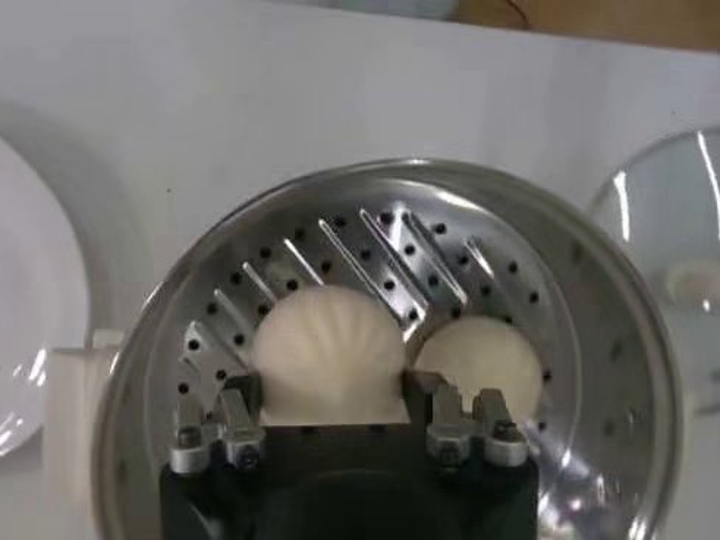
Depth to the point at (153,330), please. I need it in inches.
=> 9.7 in or so.
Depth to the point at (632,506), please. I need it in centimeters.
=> 28.8 cm, roughly.
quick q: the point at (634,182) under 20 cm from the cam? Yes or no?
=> no
